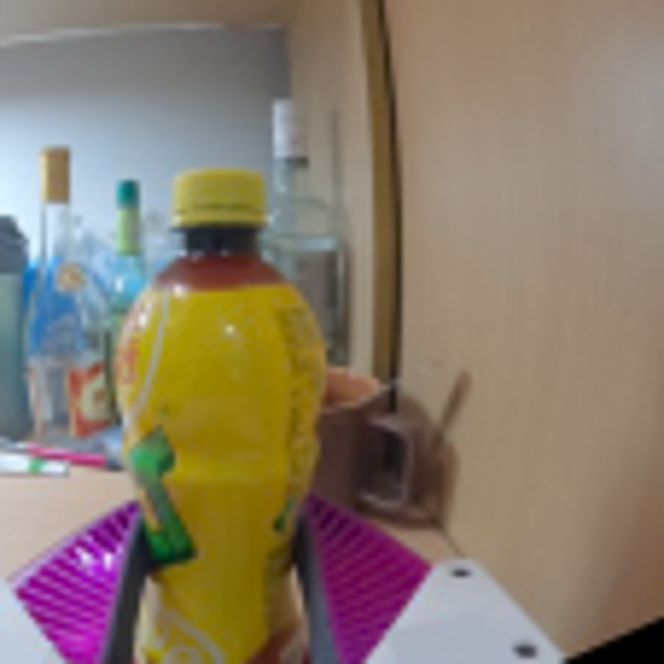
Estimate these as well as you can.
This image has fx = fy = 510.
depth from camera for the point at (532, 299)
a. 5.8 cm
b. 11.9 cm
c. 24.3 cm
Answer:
c
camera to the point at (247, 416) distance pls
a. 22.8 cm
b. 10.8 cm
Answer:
b
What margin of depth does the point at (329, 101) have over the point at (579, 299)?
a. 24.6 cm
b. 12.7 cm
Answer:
a
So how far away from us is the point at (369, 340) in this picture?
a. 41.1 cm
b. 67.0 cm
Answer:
a
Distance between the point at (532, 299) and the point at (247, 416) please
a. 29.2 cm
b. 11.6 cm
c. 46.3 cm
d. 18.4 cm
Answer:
d
